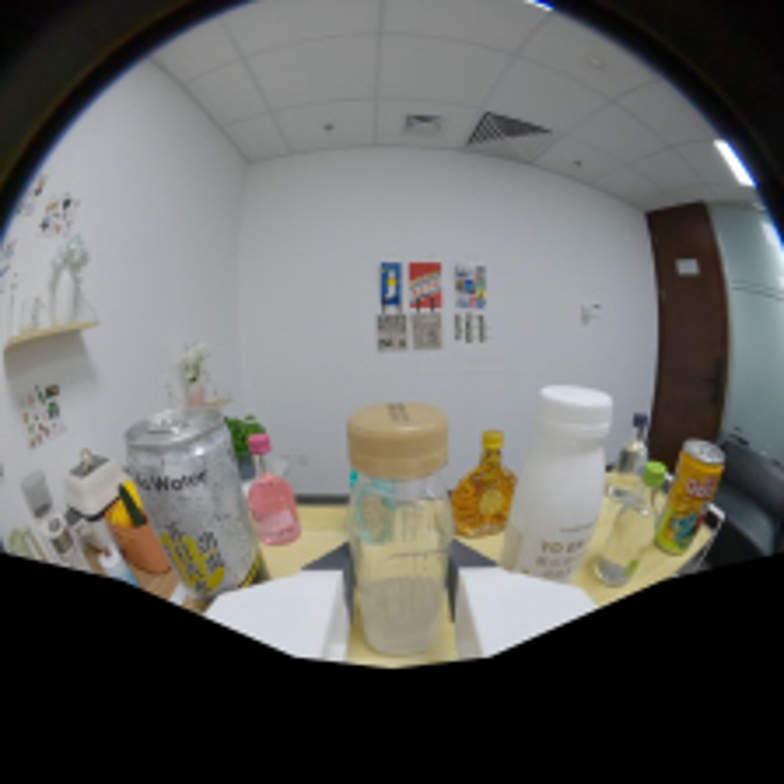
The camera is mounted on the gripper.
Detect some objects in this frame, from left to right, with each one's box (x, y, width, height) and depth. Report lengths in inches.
silver beverage can: [126, 410, 144, 192], 3.8 in
green potted plant: [224, 413, 42, 67], 49.1 in
pink glass bottle: [248, 434, 53, 112], 8.9 in
amber glass bottle: [452, 430, 66, 109], 9.3 in
white plastic bottle: [500, 385, 112, 199], 4.8 in

